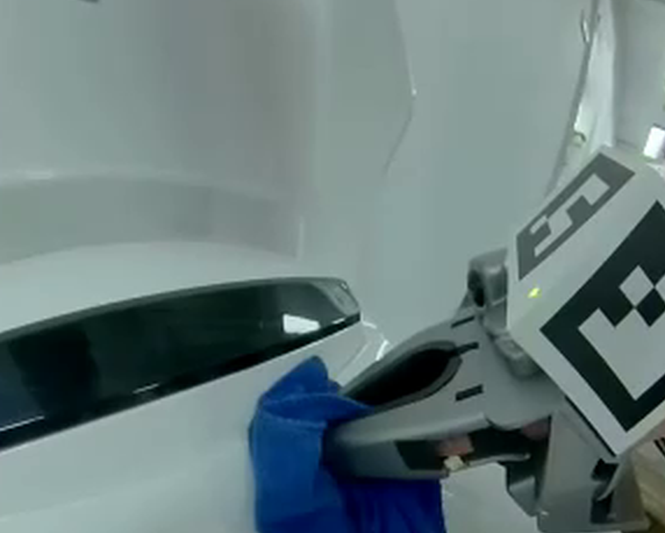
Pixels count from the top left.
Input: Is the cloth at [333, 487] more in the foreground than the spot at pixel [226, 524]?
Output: no
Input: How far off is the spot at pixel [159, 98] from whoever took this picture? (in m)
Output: Somewhere near 0.216 m.
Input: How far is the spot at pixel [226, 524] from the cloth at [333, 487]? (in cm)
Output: Straight line: 5.7 cm.
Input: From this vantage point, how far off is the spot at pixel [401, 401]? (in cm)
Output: I'd estimate 16.2 cm.
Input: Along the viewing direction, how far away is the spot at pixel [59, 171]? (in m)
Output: That's 0.165 m.
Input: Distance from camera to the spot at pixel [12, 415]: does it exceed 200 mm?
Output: no
